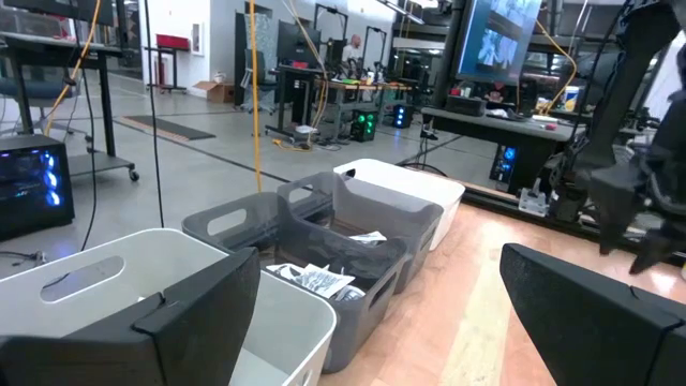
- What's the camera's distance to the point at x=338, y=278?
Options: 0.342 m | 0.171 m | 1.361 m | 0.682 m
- 0.342 m
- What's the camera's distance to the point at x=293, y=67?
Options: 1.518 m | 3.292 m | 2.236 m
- 3.292 m
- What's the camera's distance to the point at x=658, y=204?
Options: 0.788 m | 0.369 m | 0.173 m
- 0.369 m
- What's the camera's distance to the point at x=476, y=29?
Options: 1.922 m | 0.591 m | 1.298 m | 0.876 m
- 0.876 m
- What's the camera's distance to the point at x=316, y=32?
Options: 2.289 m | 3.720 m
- 3.720 m
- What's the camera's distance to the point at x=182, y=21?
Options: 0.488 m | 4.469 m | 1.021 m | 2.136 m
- 4.469 m
